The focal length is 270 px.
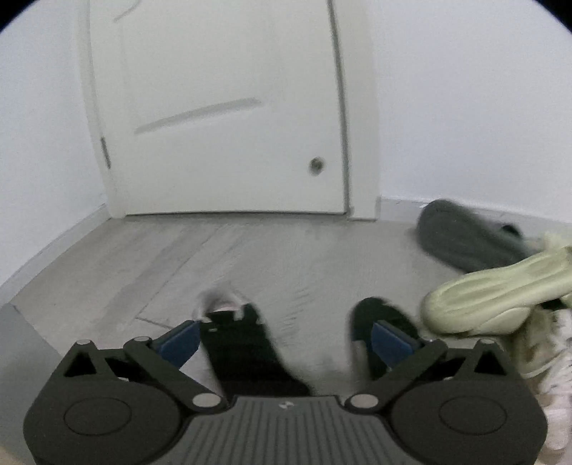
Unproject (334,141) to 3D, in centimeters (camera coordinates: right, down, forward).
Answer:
(9.0, -23.1, 57.0)

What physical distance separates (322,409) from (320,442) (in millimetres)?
10

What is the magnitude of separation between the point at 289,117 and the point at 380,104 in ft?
0.679

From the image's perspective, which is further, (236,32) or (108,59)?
(108,59)

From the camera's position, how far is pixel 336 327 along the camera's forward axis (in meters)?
0.364

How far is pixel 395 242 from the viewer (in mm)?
550

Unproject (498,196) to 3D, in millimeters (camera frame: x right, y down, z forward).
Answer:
(498, -119, 518)

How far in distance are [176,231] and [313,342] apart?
1.780 feet

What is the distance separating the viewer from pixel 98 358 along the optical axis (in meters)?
0.063

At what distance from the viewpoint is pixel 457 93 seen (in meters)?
0.451

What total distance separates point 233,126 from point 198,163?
0.154m

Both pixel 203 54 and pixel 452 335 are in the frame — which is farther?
pixel 203 54

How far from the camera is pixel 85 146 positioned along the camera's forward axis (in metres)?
0.742

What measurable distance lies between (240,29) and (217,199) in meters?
0.465

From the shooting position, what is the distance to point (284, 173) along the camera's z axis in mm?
640

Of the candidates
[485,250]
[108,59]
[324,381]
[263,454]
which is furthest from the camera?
[108,59]

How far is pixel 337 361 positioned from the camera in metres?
0.310

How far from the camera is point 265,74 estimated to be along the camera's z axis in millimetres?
530

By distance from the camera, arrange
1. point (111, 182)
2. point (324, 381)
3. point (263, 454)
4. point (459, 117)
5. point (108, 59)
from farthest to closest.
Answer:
point (111, 182), point (108, 59), point (459, 117), point (324, 381), point (263, 454)

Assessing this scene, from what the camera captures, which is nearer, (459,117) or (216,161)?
(459,117)

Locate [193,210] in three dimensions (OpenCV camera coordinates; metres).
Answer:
(-0.305, -0.106, 0.782)

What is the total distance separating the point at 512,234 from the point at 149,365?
0.536 m

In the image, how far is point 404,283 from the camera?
0.429 m
